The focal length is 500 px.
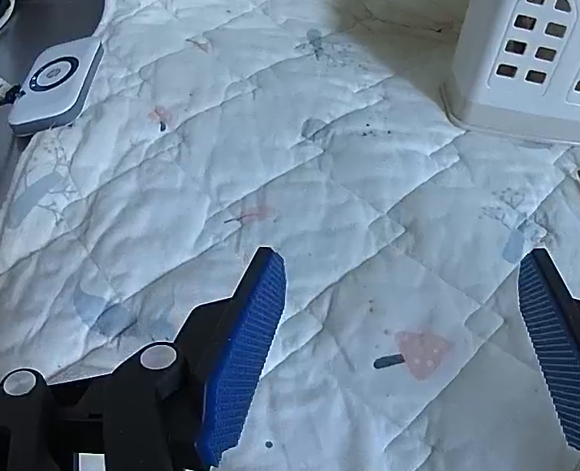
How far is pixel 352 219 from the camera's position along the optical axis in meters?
0.279

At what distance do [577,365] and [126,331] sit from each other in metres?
0.198

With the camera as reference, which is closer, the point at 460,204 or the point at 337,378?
the point at 337,378

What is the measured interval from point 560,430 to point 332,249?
148 millimetres

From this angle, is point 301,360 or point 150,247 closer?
point 301,360

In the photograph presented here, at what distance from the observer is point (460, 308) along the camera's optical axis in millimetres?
244

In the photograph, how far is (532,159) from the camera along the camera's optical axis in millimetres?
320

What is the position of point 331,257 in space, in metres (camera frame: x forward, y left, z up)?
(0.262, -0.021, -0.012)

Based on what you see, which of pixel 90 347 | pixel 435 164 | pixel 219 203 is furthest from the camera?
pixel 435 164

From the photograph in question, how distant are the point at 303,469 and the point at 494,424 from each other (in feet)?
0.285

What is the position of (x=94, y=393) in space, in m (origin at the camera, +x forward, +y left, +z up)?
(0.084, 0.036, -0.030)

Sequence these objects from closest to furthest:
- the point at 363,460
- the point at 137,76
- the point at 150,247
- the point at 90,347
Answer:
the point at 363,460, the point at 90,347, the point at 150,247, the point at 137,76

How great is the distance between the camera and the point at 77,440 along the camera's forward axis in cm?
7.7

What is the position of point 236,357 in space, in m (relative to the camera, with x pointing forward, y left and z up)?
(0.090, 0.010, -0.022)

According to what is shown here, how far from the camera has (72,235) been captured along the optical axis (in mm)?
257

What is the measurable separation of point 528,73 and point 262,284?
277 mm

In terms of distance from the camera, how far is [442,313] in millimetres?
242

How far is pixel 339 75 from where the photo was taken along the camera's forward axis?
369 millimetres

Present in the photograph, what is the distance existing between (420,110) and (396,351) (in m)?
0.194

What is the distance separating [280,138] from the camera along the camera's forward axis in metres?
0.318

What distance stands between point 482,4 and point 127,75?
26.1cm

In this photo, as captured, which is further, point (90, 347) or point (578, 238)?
point (578, 238)

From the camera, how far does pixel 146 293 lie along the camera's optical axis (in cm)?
24.0
